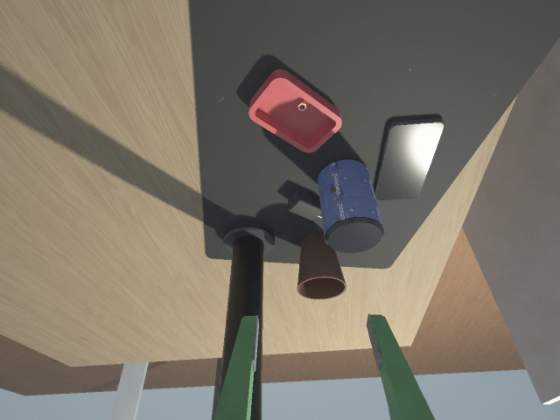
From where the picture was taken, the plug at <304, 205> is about 50.1 cm away.
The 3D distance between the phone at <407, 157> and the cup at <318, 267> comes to 21.5 cm.
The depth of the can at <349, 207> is 40.6 cm.
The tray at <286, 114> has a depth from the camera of 40.6 cm.
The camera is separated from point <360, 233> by 41.2 cm.
